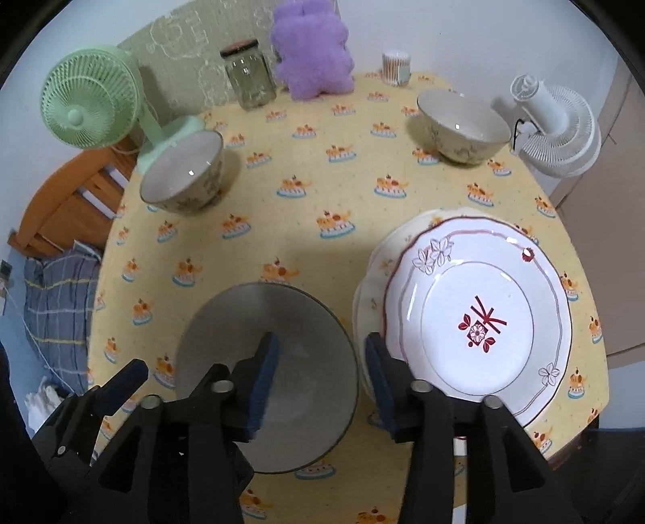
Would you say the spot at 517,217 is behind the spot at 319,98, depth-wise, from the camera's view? no
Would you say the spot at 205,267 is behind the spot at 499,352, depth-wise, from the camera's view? yes
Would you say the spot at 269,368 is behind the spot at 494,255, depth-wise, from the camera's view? no
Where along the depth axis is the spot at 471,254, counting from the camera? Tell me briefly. 18.4 centimetres.
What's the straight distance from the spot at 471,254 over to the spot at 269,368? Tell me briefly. roughly 18.4 centimetres
